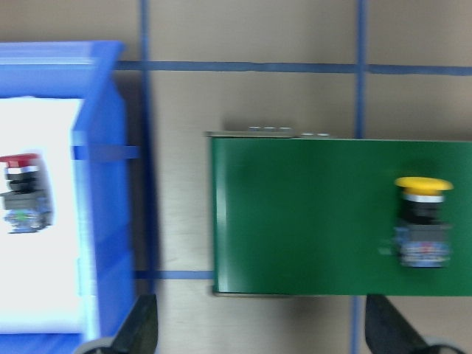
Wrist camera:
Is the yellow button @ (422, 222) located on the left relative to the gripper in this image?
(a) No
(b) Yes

a

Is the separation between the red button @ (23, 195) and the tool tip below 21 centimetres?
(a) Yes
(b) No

b

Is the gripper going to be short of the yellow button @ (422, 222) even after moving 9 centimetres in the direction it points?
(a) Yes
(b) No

a

